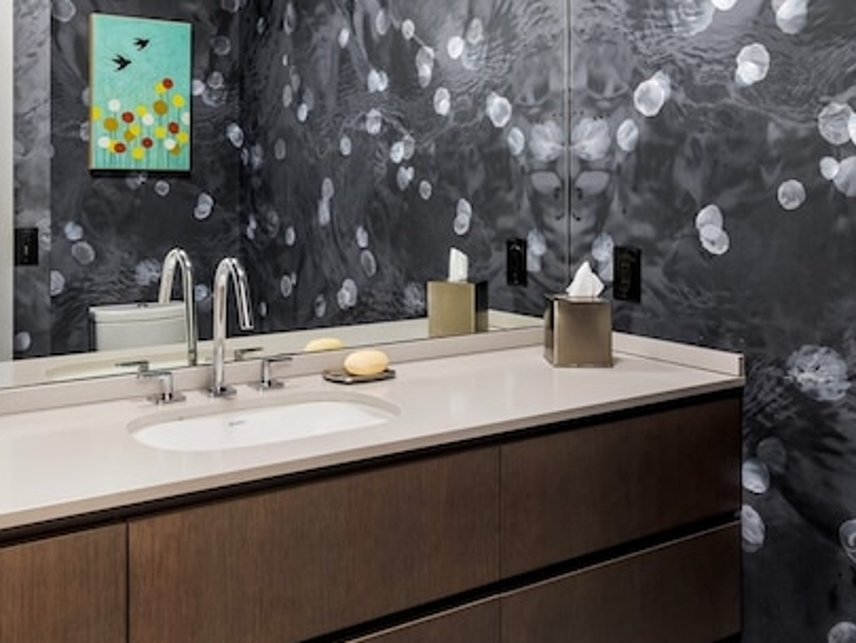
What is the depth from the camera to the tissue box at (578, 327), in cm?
227.7
